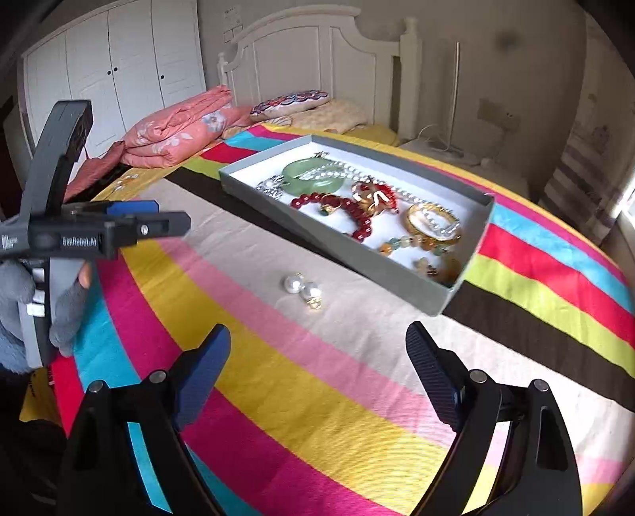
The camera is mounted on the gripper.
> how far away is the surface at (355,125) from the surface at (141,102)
1879 millimetres
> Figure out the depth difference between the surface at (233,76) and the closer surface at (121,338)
1215 millimetres
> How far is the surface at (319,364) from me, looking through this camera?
141 millimetres
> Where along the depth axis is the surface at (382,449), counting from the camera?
101 millimetres
